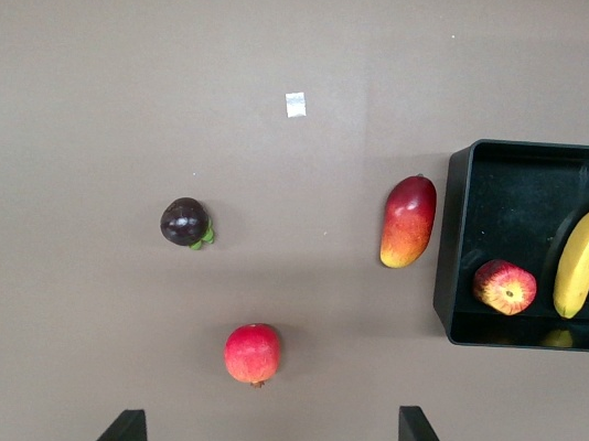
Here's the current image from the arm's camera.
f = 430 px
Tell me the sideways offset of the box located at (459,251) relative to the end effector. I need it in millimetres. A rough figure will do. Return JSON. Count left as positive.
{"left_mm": -194}
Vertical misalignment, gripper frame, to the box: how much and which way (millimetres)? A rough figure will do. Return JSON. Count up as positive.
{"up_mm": 37}
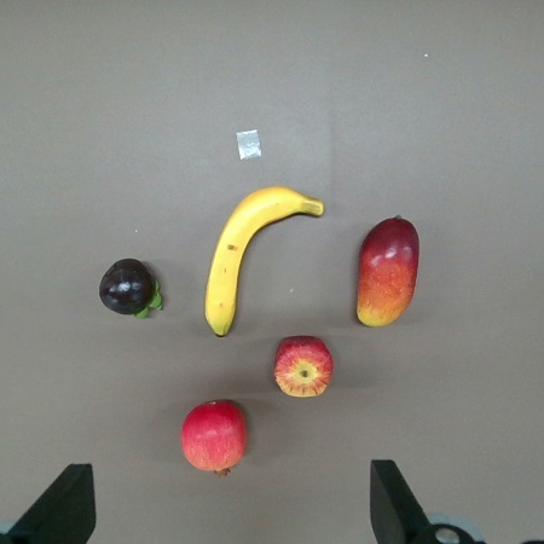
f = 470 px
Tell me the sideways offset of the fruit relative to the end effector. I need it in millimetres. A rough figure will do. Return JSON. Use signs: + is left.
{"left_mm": 46}
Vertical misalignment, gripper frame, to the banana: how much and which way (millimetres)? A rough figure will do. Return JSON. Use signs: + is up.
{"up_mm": 83}
